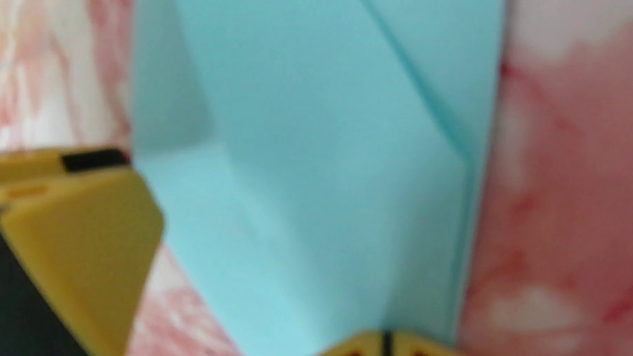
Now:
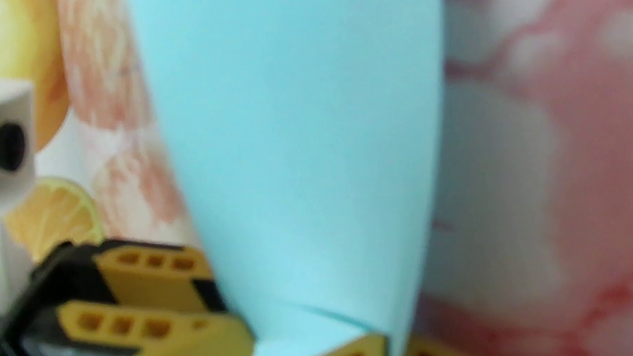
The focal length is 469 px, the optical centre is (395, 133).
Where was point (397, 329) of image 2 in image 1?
moved
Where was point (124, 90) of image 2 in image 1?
[13, 97]
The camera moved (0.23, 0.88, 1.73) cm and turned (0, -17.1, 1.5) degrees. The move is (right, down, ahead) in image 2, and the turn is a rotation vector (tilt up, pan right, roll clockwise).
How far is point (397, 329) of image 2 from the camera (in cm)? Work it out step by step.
In image 1: it moved, so can't triangulate
Estimated depth ≈ 8.8 cm
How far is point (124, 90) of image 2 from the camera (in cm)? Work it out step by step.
In image 1: (13, 97)
Lens distortion: too large to triangulate
Estimated depth ≈ 23.1 cm
